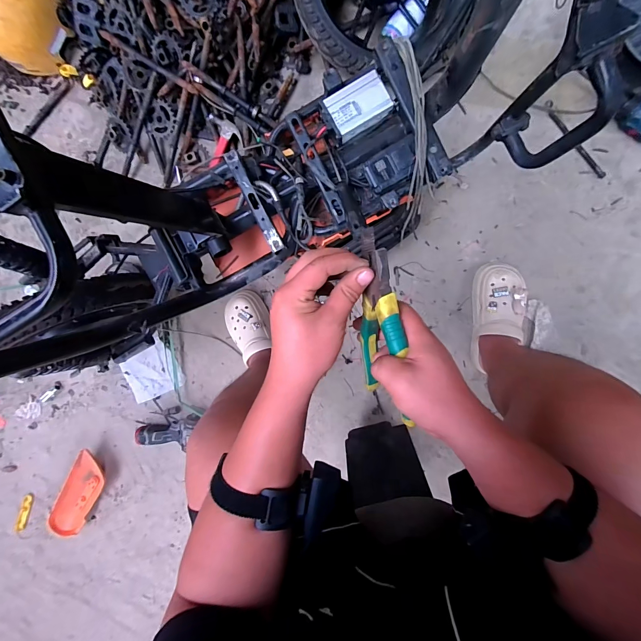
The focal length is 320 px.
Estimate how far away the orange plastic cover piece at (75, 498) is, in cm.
96.9
